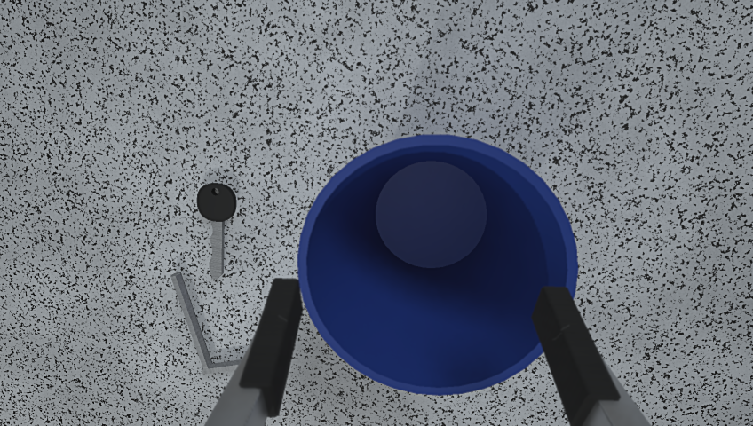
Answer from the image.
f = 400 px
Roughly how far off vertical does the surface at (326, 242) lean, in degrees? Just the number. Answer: 10
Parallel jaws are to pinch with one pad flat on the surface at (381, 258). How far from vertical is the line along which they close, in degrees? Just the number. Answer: 80
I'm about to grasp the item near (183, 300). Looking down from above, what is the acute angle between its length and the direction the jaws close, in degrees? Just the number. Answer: 76
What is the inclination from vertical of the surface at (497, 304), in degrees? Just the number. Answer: 10
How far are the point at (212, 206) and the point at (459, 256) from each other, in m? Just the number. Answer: 0.131
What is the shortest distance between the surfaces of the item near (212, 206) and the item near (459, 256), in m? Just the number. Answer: 0.070
